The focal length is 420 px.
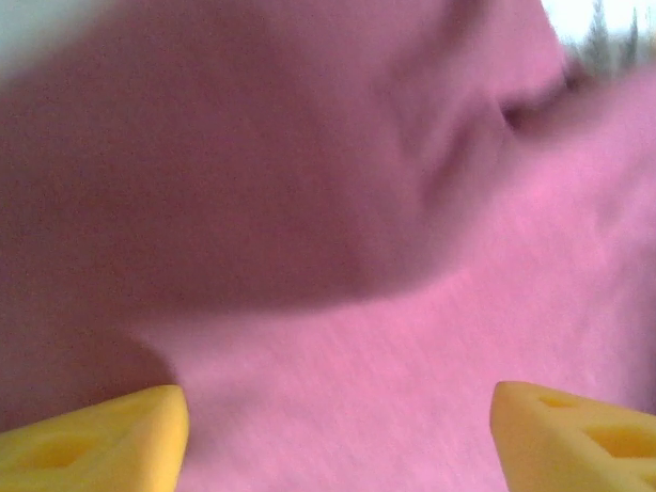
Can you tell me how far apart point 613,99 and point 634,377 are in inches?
4.43

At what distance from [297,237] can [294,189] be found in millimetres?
12

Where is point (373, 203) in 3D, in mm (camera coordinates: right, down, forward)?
(12, -12, 114)

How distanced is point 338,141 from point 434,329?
0.063 m

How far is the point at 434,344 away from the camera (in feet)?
0.419

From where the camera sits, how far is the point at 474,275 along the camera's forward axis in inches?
5.15

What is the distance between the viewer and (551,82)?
13.4cm

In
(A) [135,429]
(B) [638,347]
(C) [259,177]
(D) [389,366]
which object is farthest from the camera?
(B) [638,347]

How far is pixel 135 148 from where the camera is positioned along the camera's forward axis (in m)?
0.090

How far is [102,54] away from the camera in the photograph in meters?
0.086

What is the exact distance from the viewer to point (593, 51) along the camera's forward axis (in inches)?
5.50

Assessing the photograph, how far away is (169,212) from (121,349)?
0.033 metres

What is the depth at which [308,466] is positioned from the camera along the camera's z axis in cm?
11.6

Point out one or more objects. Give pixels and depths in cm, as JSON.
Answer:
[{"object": "maroon cloth", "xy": [392, 346], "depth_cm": 12.2}]

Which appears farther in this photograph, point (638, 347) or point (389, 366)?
point (638, 347)

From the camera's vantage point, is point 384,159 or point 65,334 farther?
point 384,159

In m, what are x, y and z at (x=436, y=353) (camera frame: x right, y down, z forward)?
(0.034, 0.034, 0.128)

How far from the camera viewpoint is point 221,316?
101mm
